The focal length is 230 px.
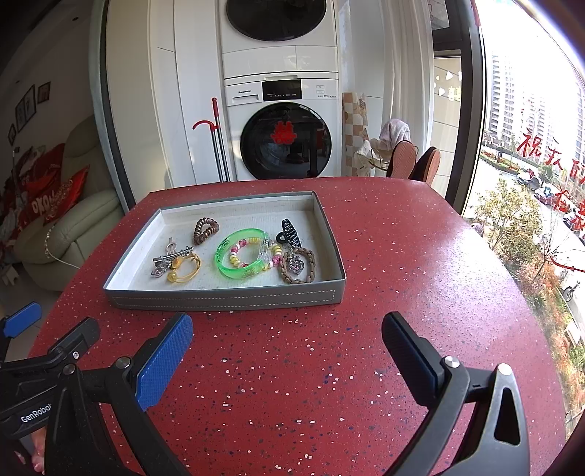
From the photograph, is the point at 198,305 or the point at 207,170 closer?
the point at 198,305

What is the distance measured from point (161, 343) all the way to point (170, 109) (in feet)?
3.944

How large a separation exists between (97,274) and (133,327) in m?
0.176

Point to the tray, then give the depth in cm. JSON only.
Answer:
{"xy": [227, 297], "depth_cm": 21.5}

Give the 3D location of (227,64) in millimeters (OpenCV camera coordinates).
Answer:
(-300, -942, 823)

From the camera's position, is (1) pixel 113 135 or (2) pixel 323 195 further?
(1) pixel 113 135

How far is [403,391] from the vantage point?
0.147 m

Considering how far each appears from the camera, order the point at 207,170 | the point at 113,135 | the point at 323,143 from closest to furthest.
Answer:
the point at 113,135, the point at 323,143, the point at 207,170

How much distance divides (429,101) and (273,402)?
119.1cm

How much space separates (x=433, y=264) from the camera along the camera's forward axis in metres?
0.264

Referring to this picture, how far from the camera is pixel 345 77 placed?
985 mm

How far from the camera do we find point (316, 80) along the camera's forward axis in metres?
0.892

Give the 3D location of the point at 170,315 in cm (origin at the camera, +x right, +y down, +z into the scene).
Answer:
(-13.3, 7.4, 22.7)

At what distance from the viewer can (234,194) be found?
0.473m

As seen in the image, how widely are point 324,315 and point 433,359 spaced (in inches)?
6.45

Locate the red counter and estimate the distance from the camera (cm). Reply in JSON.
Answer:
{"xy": [366, 227], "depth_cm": 34.1}

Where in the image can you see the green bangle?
[243, 253]

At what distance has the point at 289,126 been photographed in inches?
40.98

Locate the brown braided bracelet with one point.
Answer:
(300, 266)

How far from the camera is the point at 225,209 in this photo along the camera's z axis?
1.243 ft

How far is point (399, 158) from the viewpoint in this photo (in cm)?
73.6
